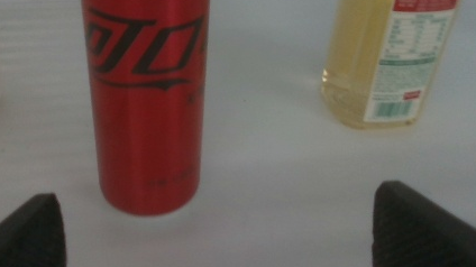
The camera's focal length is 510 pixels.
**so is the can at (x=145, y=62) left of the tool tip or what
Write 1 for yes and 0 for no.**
1

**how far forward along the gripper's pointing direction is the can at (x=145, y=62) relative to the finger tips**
10.4 cm.

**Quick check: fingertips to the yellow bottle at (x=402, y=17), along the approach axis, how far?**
18.4 cm.

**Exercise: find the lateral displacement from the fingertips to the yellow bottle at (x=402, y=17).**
Right: 10.8 cm.

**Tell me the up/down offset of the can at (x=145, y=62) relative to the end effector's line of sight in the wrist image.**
Up: 0.8 cm.

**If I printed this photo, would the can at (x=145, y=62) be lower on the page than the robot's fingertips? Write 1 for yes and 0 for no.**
0.

